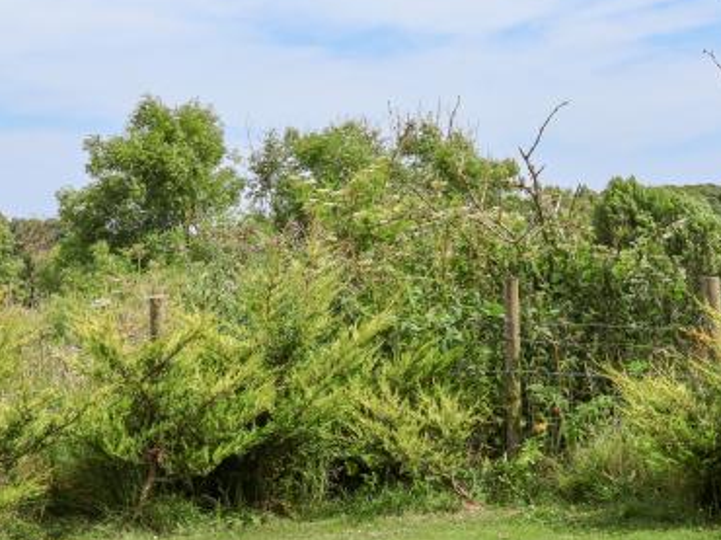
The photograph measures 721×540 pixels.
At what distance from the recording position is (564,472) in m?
10.9

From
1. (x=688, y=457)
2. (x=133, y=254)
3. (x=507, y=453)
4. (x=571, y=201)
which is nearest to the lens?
(x=688, y=457)

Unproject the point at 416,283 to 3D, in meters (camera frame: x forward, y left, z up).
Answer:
(12.72, -0.53, -0.13)

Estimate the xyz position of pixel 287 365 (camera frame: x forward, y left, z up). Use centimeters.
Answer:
(1128, 61, -80)

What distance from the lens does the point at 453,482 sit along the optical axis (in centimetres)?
1107

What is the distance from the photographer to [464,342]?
12.0 m

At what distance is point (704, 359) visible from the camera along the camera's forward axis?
401 inches

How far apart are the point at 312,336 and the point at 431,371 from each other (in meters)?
1.11

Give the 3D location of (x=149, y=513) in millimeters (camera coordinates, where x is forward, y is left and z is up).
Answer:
(10535, 1654, -1904)

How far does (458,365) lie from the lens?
1188 cm

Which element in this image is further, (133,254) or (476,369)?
(133,254)

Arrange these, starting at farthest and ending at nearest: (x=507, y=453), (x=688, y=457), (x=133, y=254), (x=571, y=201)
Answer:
1. (x=133, y=254)
2. (x=571, y=201)
3. (x=507, y=453)
4. (x=688, y=457)

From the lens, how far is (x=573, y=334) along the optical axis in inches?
468

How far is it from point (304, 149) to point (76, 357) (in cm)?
1529

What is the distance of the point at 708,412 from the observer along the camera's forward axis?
9.68 m

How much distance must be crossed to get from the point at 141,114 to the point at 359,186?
497 inches

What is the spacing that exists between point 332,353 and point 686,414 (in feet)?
10.1

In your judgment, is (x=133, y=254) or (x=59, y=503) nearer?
(x=59, y=503)

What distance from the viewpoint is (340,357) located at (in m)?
11.4

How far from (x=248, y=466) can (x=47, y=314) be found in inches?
166

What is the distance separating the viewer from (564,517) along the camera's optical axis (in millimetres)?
10062

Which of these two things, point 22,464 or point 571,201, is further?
point 571,201

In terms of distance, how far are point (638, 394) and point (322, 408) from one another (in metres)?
2.59
